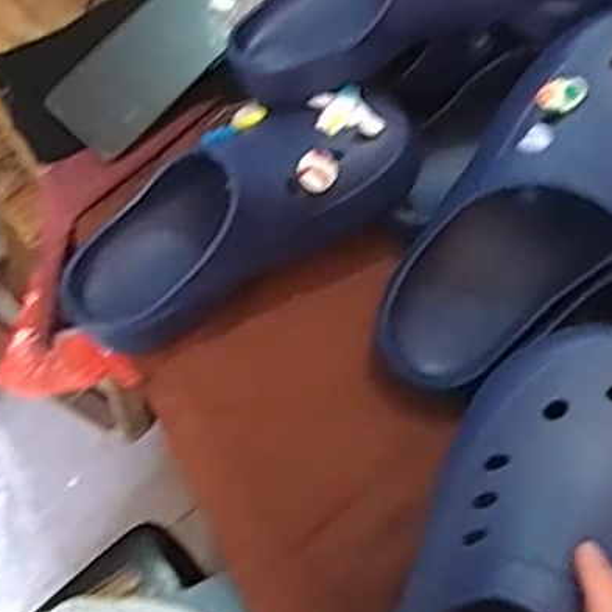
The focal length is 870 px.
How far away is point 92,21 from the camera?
2.344ft

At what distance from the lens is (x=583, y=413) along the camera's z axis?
1.501 feet

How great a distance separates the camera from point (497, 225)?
23.68 inches

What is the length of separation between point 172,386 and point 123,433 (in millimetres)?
670

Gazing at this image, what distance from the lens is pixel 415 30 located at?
1.933ft

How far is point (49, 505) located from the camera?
1251mm

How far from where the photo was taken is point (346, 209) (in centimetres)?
60.7

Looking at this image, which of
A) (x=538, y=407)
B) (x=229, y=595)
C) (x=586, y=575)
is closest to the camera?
(x=586, y=575)

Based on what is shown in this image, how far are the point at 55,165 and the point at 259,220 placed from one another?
8.27 inches

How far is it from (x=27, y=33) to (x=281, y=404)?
1.333ft

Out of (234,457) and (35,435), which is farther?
(35,435)

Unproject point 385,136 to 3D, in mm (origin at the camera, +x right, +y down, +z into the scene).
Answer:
(54, -116, 593)

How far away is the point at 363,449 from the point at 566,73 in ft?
0.927

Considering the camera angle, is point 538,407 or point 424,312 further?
point 424,312

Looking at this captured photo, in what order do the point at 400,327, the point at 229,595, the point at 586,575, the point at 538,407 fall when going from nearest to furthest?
1. the point at 586,575
2. the point at 538,407
3. the point at 400,327
4. the point at 229,595

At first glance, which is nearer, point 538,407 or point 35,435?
point 538,407

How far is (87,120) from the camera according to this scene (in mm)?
676

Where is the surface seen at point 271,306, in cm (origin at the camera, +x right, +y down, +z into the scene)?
(-2.5, 0.0, 63.7)

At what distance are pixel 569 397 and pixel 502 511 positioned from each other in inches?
2.70

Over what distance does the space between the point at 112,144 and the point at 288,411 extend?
0.255m

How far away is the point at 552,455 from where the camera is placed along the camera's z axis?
1.489ft

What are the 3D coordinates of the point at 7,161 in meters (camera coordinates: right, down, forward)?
(-0.273, -0.132, 0.782)

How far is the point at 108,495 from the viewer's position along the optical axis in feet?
4.157
